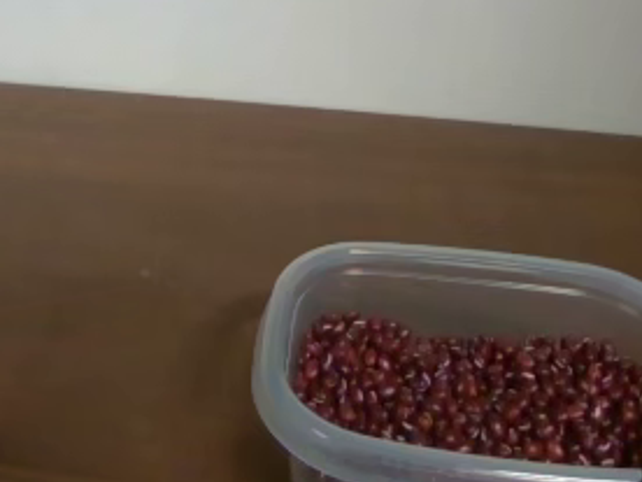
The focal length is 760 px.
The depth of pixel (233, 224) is 46.5 centimeters.
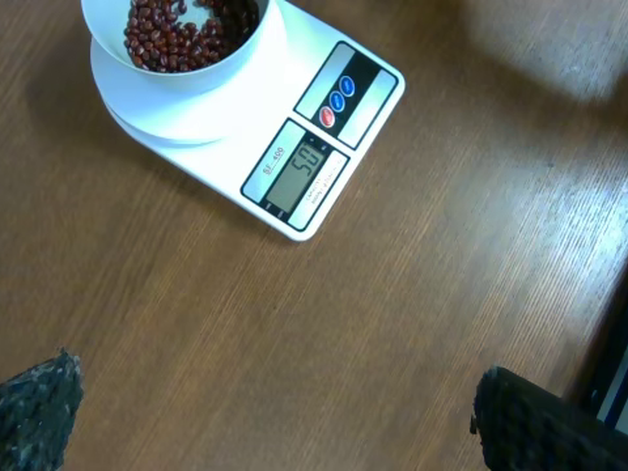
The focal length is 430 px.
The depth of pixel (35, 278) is 31.1 centimeters.
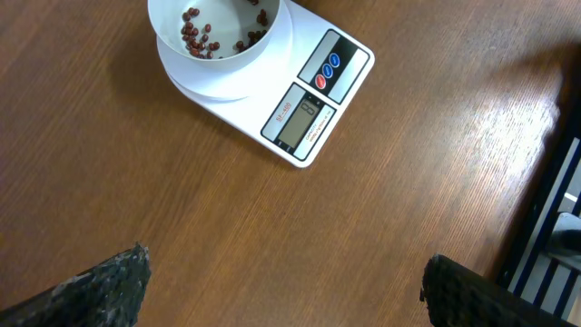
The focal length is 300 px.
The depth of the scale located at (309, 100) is 31.5 centimeters.
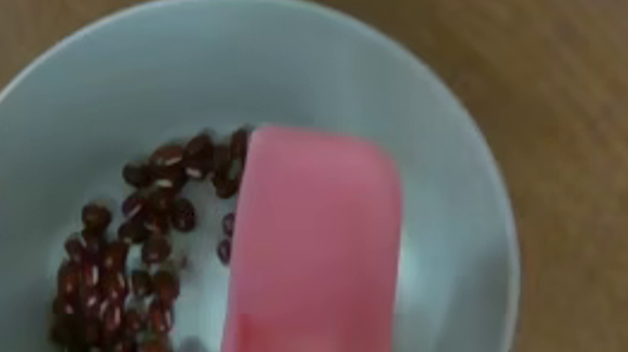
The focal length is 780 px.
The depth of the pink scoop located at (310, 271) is 11.9 centimeters.
